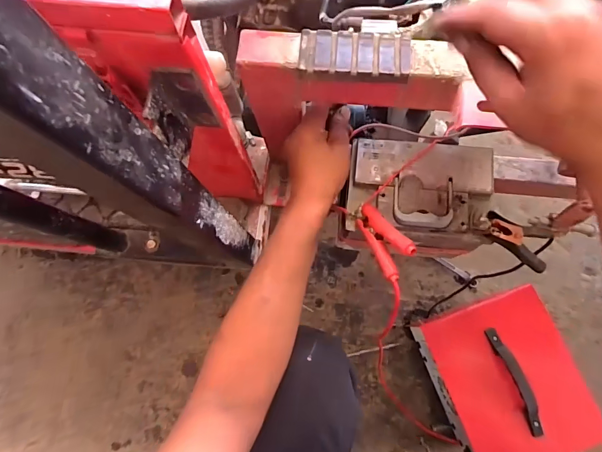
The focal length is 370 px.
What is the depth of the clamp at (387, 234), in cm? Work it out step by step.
Edge pixels: (361, 207), (413, 254)
Actual size ≈ 8.1 cm
Apparent size = sqrt((413 - 361)^2 + (254 - 207)^2) = 70 px
Distance from the camera = focal length * actual size / apparent size = 370 * 8.1 / 70 = 42.8 cm
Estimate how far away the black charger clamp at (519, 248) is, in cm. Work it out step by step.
Edge pixels: (490, 221), (545, 262)
Actual size ≈ 8.3 cm
Apparent size = sqrt((545 - 490)^2 + (262 - 221)^2) = 69 px
Distance from the camera = focal length * actual size / apparent size = 370 * 8.3 / 69 = 44.5 cm
